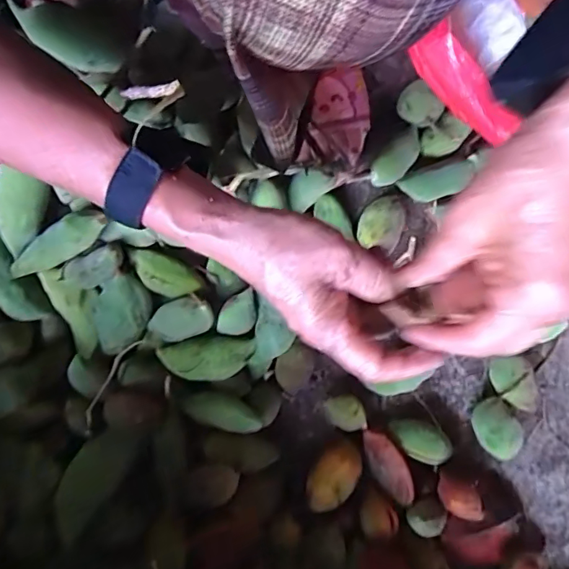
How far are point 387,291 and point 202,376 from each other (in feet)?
0.63

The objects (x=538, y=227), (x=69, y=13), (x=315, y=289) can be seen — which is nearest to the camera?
(x=538, y=227)

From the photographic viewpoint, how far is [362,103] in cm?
44.1

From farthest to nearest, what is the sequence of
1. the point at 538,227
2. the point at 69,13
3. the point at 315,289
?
the point at 69,13 → the point at 315,289 → the point at 538,227

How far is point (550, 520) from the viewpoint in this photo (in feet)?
1.32

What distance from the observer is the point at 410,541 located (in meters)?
0.39

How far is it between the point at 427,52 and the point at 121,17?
0.804 ft

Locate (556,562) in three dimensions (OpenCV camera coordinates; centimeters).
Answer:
(22.8, 23.3, 39.6)

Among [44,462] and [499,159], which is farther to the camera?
[44,462]

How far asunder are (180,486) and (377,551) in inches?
6.73

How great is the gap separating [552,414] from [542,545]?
108 millimetres

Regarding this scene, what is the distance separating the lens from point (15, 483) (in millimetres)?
396

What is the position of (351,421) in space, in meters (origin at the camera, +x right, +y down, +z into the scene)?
(0.058, 0.118, 0.407)

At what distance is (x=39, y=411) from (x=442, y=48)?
43.5cm

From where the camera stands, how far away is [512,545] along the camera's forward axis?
0.39m

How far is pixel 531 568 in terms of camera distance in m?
0.38

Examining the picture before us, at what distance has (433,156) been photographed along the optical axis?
1.468 ft

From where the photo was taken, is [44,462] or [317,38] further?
[44,462]

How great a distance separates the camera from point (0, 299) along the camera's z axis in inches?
15.94

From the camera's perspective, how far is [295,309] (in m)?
0.27

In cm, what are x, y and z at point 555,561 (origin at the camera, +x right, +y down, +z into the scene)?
(22.7, 23.3, 39.7)

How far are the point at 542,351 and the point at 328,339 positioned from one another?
0.875 feet

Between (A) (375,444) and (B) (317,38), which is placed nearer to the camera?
(B) (317,38)
